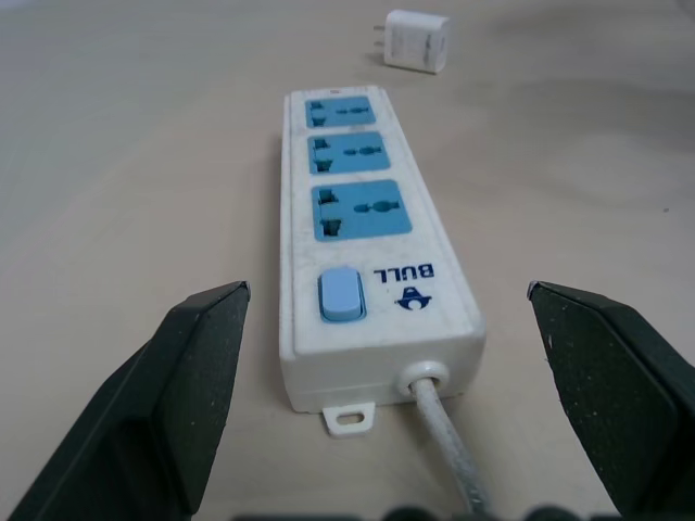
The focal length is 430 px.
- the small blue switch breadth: 0.012 metres.
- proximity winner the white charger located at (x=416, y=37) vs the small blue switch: The small blue switch.
